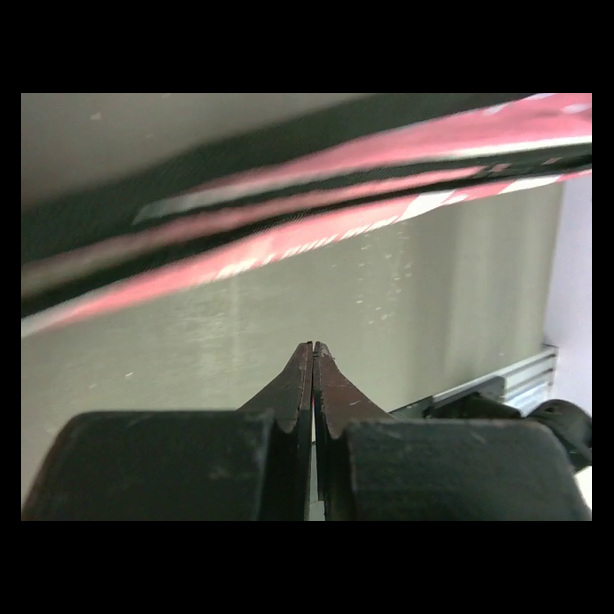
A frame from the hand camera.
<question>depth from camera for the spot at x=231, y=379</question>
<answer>The depth is 27.6 cm.</answer>
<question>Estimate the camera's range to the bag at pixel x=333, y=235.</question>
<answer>Somewhere near 30.3 cm.</answer>
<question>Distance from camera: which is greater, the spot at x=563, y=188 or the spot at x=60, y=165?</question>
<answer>The spot at x=563, y=188 is the more distant one.</answer>
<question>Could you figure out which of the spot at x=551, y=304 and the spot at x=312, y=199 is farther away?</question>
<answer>The spot at x=551, y=304.</answer>
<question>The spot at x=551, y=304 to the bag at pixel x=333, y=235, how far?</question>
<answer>Estimated: 57.1 cm.</answer>
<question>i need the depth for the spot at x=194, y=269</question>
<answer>It's 24.2 cm away.</answer>
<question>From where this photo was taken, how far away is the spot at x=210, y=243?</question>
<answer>24.0 cm or so.</answer>
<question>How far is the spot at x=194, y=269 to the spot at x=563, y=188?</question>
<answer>Somewhere around 63.6 cm.</answer>
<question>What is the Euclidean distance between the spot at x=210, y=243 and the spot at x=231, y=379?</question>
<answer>That's roughly 10.7 cm.</answer>
